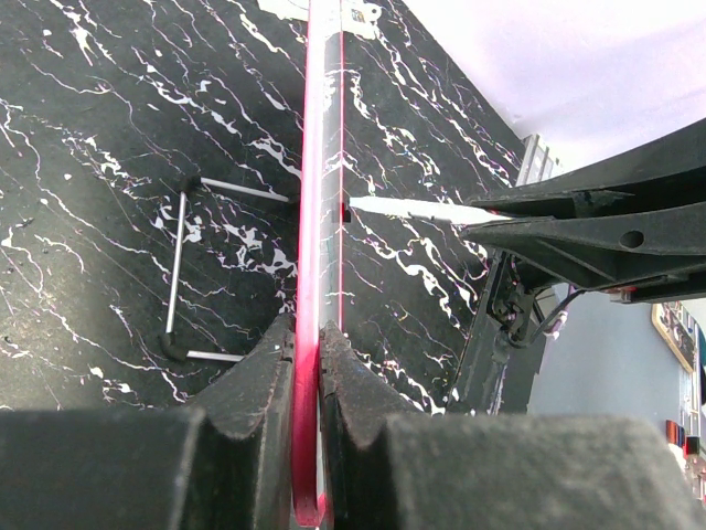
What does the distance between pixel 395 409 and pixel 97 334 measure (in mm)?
305

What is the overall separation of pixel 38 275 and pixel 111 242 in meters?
0.06

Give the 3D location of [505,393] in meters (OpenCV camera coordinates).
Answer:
(0.181, 0.153, 0.581)

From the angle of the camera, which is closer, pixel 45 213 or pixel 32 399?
pixel 32 399

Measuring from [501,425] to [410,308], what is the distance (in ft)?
1.62

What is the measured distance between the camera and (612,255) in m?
0.25

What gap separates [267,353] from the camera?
0.10 metres

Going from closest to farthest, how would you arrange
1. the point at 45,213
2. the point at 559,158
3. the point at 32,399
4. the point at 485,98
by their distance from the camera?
the point at 32,399, the point at 45,213, the point at 485,98, the point at 559,158

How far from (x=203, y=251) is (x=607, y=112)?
0.67 meters

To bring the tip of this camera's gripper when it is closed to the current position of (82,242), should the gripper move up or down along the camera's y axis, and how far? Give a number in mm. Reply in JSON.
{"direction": "up", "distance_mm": 36}

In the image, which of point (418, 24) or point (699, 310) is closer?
point (418, 24)

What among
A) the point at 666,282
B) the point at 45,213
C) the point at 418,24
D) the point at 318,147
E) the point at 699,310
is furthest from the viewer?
the point at 699,310

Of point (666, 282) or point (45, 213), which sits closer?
point (666, 282)

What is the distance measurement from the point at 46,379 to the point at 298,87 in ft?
1.23

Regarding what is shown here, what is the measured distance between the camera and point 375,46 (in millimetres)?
629

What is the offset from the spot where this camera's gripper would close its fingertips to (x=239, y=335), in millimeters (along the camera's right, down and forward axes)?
(-79, 39, 239)

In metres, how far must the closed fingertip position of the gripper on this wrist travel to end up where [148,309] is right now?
0.24

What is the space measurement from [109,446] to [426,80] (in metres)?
0.71

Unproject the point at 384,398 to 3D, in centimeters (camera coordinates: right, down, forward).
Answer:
(0.5, 2.3, 8.2)

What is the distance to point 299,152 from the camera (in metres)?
0.49

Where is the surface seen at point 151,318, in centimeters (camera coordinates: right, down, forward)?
(-15.1, 4.0, 34.5)

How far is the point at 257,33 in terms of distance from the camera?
50.0 centimetres

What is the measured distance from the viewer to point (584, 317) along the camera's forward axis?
29.86 inches

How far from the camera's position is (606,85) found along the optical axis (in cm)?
72.9

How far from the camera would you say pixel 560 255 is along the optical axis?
0.26 metres

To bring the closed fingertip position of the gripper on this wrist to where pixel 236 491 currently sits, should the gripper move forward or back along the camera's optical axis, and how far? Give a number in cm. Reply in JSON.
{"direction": "back", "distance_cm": 10.0}

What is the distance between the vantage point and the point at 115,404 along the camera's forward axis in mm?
312
